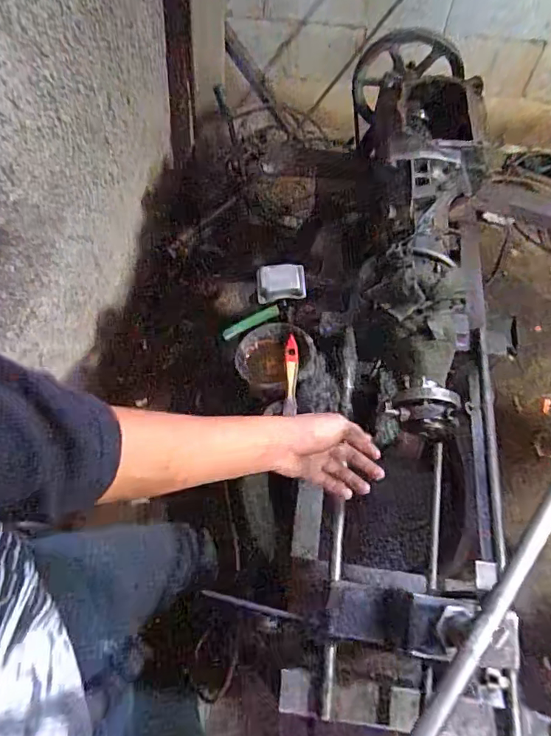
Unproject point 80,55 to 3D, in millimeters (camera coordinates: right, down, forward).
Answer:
(-432, -699, 1002)

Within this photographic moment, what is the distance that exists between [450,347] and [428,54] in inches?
24.54

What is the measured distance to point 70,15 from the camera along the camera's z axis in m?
0.940

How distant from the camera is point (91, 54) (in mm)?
1041

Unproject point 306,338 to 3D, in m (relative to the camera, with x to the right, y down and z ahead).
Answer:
(0.049, -0.058, 0.776)

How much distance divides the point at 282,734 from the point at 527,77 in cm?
201.4

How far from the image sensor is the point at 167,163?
5.197 feet

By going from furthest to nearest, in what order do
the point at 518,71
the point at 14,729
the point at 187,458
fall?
the point at 518,71
the point at 187,458
the point at 14,729

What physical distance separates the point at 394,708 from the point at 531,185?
1.833 m

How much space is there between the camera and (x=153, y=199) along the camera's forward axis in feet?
5.086

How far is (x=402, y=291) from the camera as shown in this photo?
69.9cm

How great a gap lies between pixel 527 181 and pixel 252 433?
70.81 inches

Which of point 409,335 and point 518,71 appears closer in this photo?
point 409,335

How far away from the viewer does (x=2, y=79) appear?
808mm

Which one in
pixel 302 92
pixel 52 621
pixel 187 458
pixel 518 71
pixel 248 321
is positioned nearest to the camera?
pixel 52 621

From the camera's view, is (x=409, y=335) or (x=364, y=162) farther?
(x=364, y=162)

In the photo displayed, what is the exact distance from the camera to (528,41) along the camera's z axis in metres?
1.459

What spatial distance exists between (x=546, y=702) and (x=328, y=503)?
0.968 metres

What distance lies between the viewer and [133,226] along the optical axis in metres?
1.479

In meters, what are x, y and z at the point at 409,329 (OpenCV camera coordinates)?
(0.190, -0.064, 0.690)

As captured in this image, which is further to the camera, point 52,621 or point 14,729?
point 52,621

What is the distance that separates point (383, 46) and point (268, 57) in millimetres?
936

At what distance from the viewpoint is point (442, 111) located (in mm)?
874
